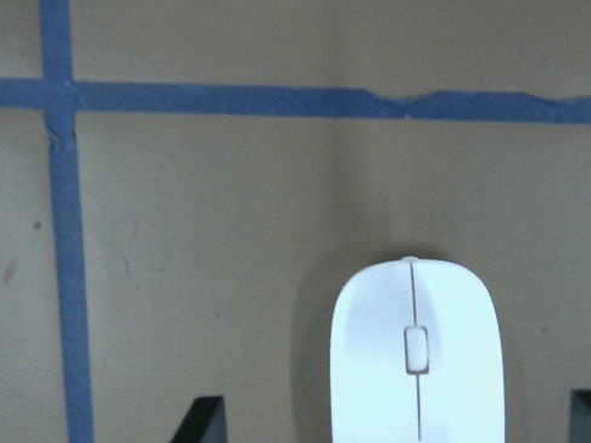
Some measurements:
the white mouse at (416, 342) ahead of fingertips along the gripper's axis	1 inch
